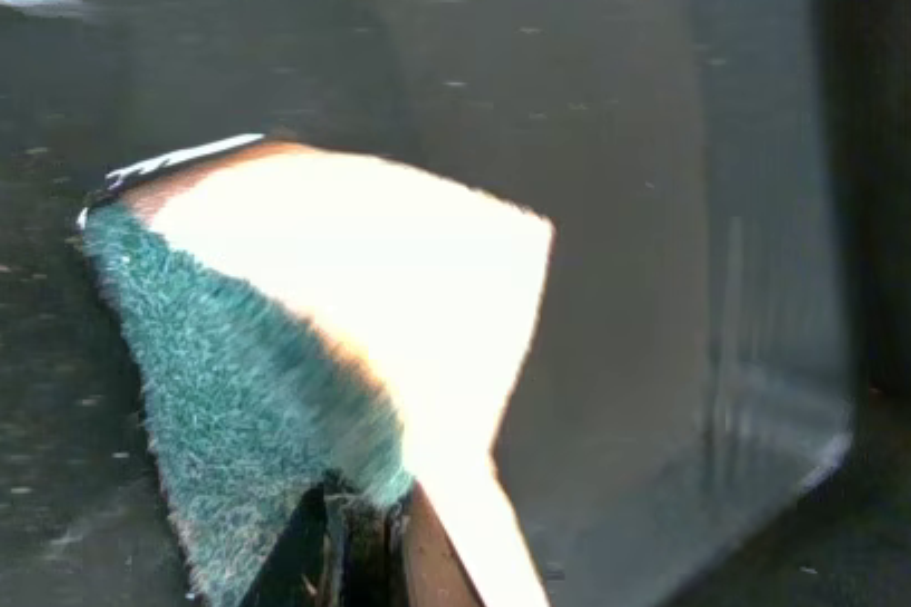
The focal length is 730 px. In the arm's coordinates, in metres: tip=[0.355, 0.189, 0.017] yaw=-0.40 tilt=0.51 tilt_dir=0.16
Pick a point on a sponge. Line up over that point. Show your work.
Sponge: at (327, 306)
Where the gripper would land: (295, 440)
Error right in the image ~ 0.002 m
Error up in the image ~ 0.025 m
Image right, in the arm's axes = (cos(yaw), sin(yaw)) = (cos(-0.40), sin(-0.40)) = (0.921, -0.389)
Image up, in the arm's axes = (-sin(yaw), cos(yaw)) = (0.389, 0.921)
Move = error right * image right + error up * image up = 0.002 * (0.921, -0.389) + 0.025 * (0.389, 0.921) = (0.012, 0.022) m
Target = tip + move = (0.355, 0.189) + (0.012, 0.022) = (0.367, 0.211) m
Distance to move = sqrt(0.012**2 + 0.022**2) = 0.025 m
Lined up to begin with (within 0.02 m)? 0.025 >= 0.02, so no
